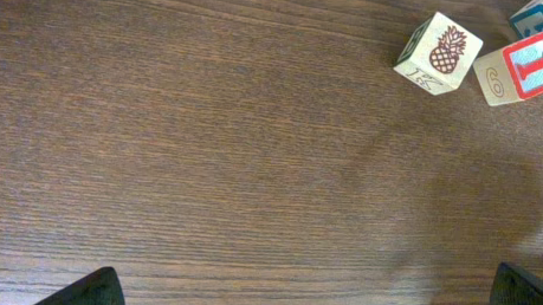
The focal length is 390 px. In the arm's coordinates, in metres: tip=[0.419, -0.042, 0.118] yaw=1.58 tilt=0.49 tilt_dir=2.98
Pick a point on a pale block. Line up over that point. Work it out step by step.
Pale block: pixel (441, 50)
Going straight down, the gripper lands at: (288, 214)
Offset right in the picture ≈ 0.078 m
Offset up in the picture ≈ 0.089 m
Picture right, in the arm's axes = (cos(yaw), sin(yaw)) = (cos(1.58), sin(1.58)) = (-0.009, 1.000)
Picture up, in the arm's axes = (-sin(yaw), cos(yaw)) = (-1.000, -0.009)
Move = offset right × picture right + offset up × picture up = 0.078 × (-0.009, 1.000) + 0.089 × (-1.000, -0.009) = (-0.090, 0.077) m
Target = tip + move = (0.419, -0.042) + (-0.090, 0.077) = (0.329, 0.035) m
Distance to move = √((-0.090)² + 0.077²) = 0.118 m
Lined up to begin with (within 0.02 m)? 0.118 ≥ 0.02, so no
